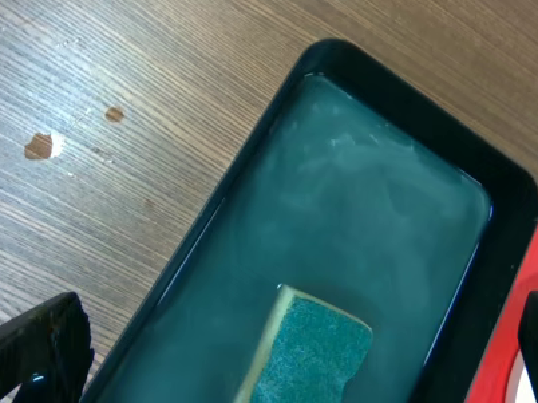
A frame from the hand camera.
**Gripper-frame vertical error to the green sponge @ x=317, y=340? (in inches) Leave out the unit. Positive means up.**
-4.8

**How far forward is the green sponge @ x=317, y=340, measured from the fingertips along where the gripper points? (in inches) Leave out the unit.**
4.0

